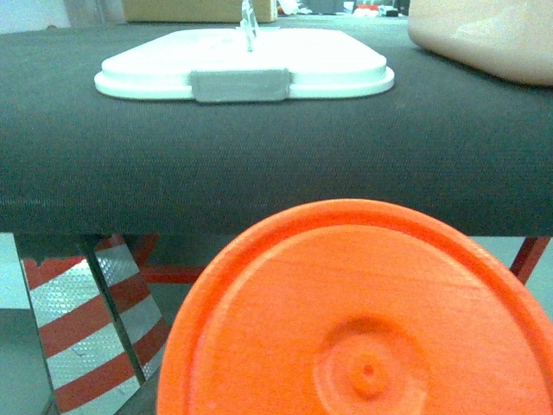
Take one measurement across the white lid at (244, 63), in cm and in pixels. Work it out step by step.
True size ≈ 20.0 cm
Opposite edges: (102, 67), (385, 61)
Apparent size = √((385 - 102)² + (67 - 61)²) = 283 px
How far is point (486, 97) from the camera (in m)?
0.240
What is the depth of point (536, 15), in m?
0.219
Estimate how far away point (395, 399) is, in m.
0.062
